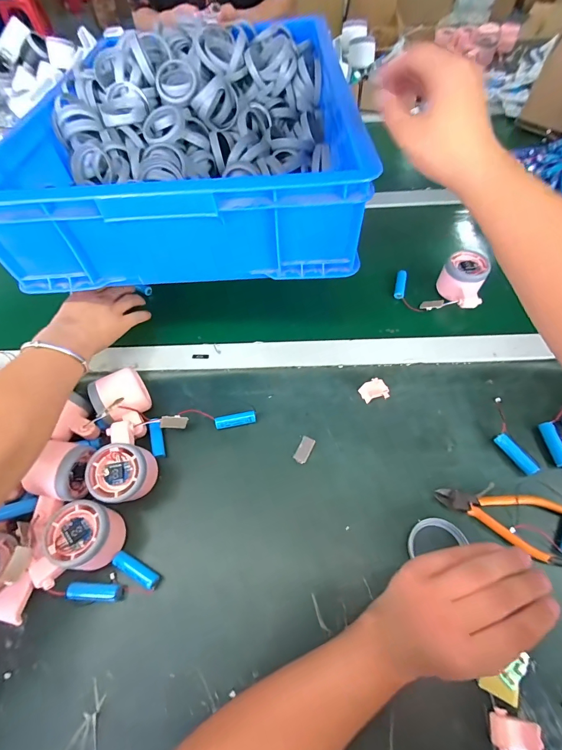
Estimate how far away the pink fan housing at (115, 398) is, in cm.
42.2
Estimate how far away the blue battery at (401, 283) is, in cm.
54.1
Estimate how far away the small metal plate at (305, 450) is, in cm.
40.8
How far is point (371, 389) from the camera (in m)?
0.438
